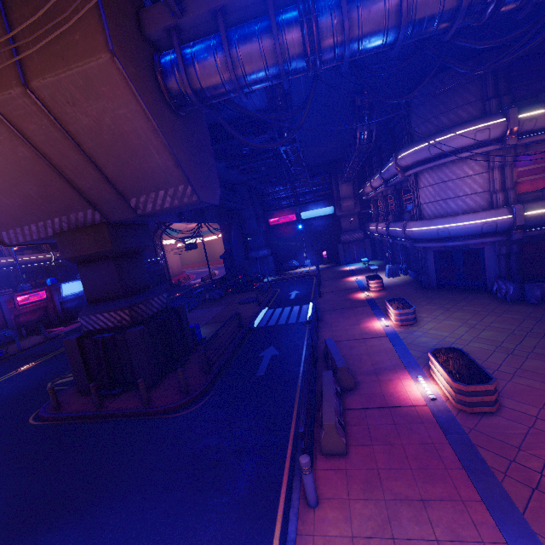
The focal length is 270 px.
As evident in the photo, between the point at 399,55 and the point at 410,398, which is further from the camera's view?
the point at 399,55

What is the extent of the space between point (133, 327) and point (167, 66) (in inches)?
397

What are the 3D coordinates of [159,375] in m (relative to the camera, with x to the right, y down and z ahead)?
(-5.17, 4.74, 12.48)

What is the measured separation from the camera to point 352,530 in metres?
5.03

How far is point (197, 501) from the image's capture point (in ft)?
21.0

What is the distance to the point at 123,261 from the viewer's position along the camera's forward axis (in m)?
13.0

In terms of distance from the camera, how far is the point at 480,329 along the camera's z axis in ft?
38.1

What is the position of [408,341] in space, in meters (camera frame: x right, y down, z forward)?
(5.84, 2.98, 11.72)

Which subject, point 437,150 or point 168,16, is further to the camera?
point 437,150

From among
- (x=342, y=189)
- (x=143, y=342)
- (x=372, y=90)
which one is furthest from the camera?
(x=342, y=189)

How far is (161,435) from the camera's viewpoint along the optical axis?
9.00 m

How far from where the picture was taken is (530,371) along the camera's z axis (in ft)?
27.5

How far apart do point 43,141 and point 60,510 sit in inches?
418

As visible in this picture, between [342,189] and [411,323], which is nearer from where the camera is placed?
[411,323]

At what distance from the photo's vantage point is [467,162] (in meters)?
14.9

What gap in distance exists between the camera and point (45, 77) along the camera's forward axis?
7.39m

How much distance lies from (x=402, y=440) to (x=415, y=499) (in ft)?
4.94

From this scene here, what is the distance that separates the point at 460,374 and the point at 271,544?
6238 mm

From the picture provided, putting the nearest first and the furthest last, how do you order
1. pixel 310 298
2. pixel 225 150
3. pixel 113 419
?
pixel 113 419 → pixel 225 150 → pixel 310 298

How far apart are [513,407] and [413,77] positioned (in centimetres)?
1667

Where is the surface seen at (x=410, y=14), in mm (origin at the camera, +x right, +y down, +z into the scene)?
(3828, -7150, 7539)

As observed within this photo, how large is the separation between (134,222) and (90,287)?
3.63 metres

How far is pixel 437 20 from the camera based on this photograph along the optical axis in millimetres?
7703
